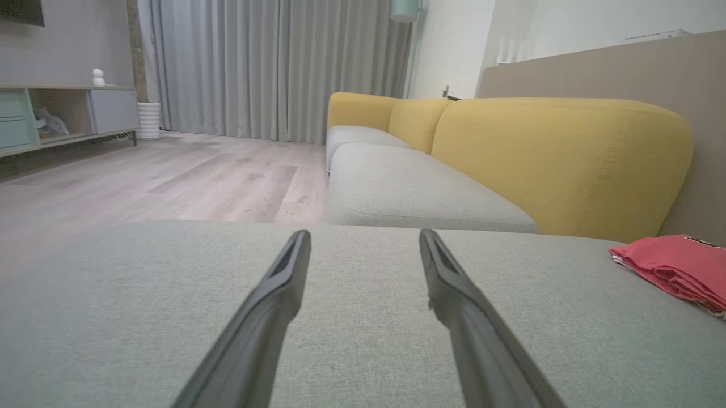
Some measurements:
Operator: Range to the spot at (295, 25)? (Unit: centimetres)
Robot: ~320.4 cm.
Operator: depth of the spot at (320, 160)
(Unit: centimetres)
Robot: ~275.4 cm.
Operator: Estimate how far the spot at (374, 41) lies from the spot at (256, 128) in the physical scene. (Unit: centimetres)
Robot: ~185.2 cm.
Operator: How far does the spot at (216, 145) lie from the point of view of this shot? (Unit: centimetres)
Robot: ~287.7 cm.
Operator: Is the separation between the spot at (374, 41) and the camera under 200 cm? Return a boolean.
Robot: False
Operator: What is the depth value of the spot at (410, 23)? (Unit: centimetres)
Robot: ~333.5 cm.
